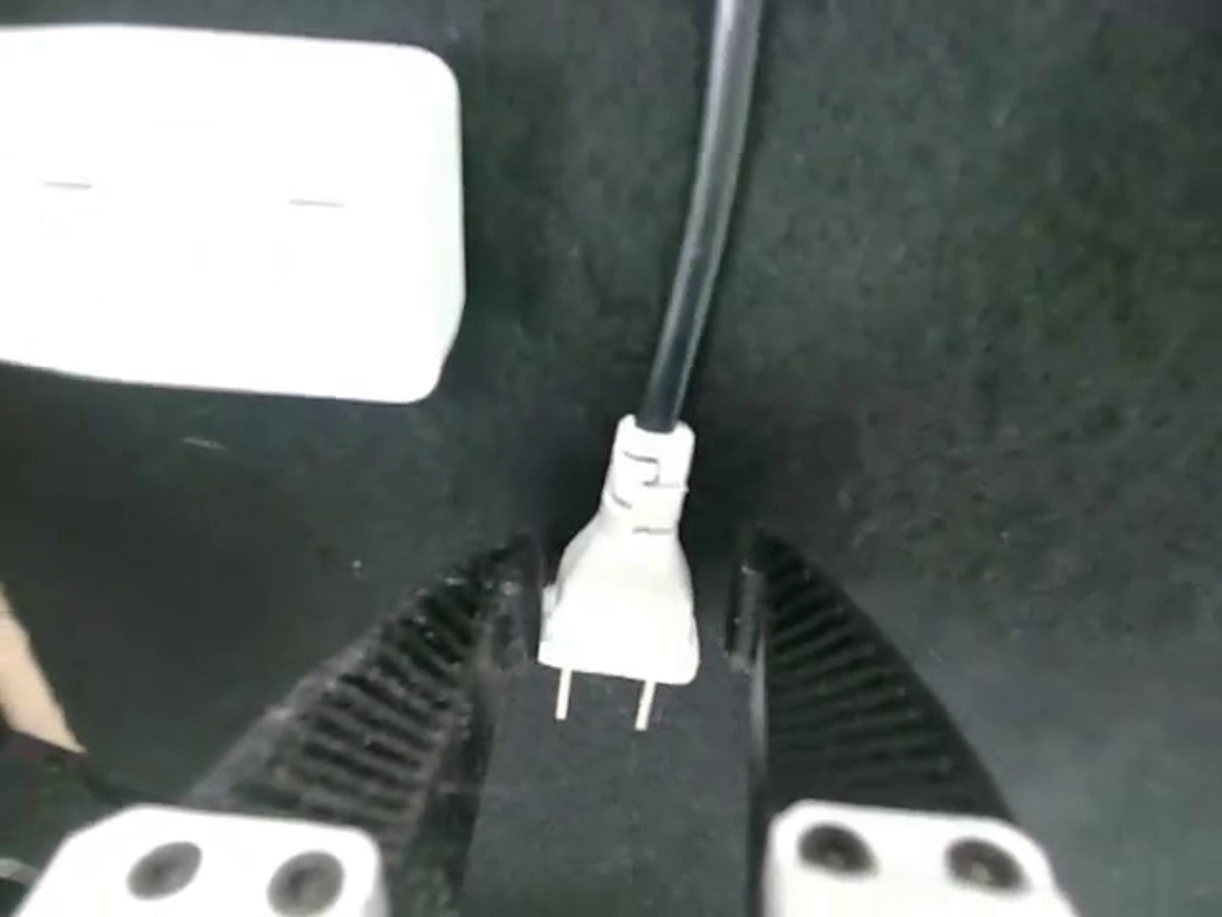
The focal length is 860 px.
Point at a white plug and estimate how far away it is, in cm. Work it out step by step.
Location: (617, 602)
Edges: (561, 565), (690, 577)
Apparent span = sqrt((690 - 561)**2 + (577 - 565)**2) = 130 px
Real span ~ 1.8 cm
Depth = focal length * real span / apparent span = 860 * 1.8 / 130 = 11.9 cm
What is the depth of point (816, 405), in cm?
11.2
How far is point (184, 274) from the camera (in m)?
0.080
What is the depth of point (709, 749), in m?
0.157
